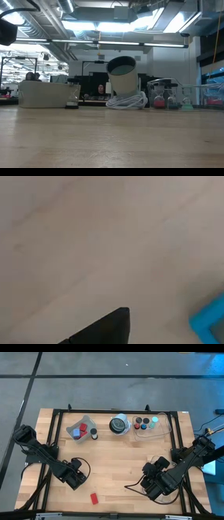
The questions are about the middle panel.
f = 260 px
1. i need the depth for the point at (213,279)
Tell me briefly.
13 centimetres.
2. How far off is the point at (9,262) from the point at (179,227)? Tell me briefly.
About 10 centimetres apart.
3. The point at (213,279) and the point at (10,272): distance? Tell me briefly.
About 11 centimetres, straight-line.
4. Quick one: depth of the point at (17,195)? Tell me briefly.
15 centimetres, roughly.
